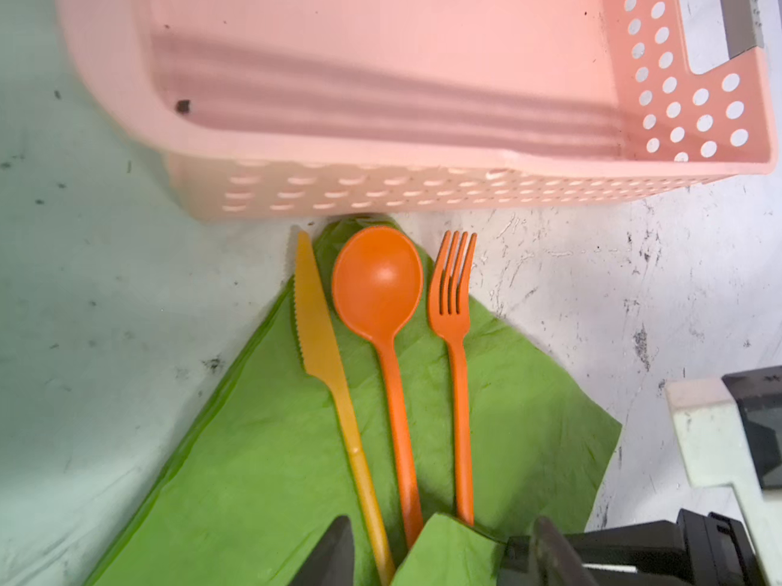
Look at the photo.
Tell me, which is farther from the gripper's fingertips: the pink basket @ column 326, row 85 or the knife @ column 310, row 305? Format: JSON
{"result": "pink basket"}
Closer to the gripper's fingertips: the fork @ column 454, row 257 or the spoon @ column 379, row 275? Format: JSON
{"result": "spoon"}
